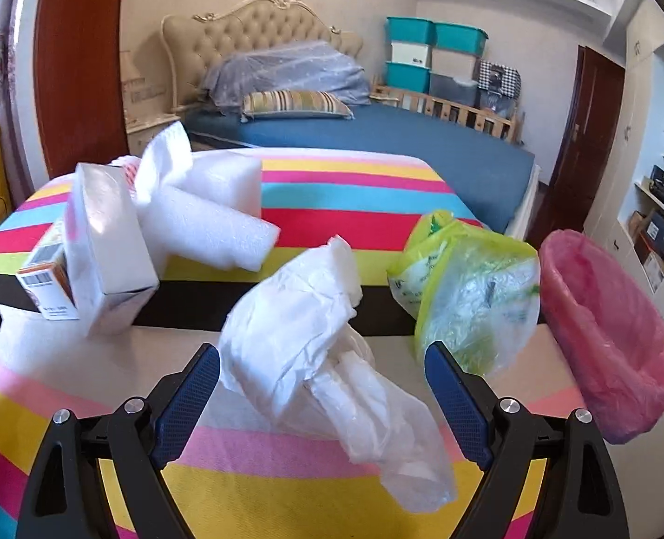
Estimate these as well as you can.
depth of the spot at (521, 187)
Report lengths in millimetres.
Approximately 920 mm.
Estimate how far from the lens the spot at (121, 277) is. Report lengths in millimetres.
Approximately 110 mm.
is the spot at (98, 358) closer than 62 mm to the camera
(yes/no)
No.
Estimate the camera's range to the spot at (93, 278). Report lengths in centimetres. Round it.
Approximately 10 cm.
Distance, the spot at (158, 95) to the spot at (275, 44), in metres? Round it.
Approximately 1.01 m.
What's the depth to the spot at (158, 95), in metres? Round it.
Approximately 1.42 m.
